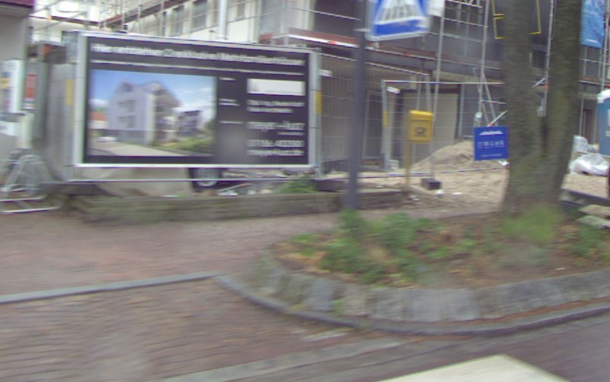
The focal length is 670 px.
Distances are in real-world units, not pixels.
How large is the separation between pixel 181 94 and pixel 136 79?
0.62 metres

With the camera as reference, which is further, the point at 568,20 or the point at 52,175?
the point at 52,175

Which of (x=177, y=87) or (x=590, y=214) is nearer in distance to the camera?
(x=590, y=214)

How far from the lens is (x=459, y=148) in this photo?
15111 mm

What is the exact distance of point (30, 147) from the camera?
31.7ft

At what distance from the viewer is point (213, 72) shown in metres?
8.95

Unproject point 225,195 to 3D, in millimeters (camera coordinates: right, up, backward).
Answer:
(-1014, -39, -8544)

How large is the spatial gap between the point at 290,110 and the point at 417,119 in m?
2.09

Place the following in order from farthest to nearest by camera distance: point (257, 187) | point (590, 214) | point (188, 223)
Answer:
point (257, 187), point (188, 223), point (590, 214)

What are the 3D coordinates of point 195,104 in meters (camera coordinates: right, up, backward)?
(-1.48, 1.12, -8.89)

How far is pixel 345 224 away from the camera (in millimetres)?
5892

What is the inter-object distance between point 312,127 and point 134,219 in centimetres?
289

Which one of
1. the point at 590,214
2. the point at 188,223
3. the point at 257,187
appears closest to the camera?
the point at 590,214

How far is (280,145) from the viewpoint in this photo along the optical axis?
31.0ft

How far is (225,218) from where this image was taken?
829cm

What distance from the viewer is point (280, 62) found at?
9.39m

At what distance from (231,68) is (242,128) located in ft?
2.64

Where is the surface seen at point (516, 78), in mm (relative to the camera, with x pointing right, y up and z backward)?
(2342, 1201, -7303)

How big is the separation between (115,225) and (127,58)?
2.21m

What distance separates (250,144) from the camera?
9202mm

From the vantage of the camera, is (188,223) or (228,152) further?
(228,152)

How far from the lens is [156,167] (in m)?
9.02

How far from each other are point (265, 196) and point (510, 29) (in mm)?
3679
